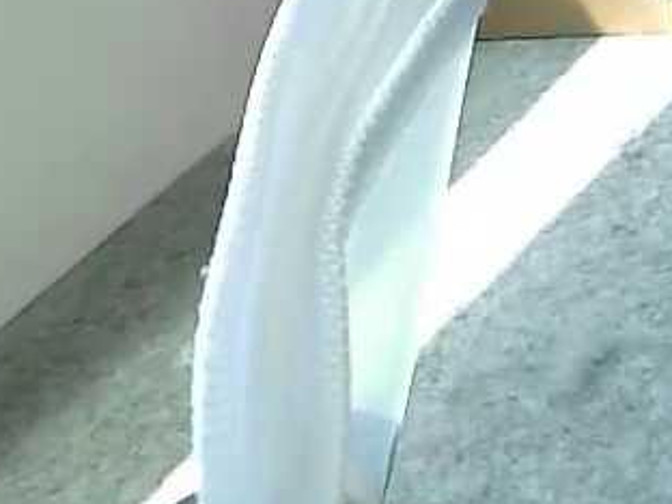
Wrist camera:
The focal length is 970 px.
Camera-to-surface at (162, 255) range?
552 millimeters

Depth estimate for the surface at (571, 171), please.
449 millimeters

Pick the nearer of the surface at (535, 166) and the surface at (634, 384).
the surface at (634, 384)

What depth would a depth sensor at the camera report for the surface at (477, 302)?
400 millimeters

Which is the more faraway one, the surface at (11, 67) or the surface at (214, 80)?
the surface at (214, 80)

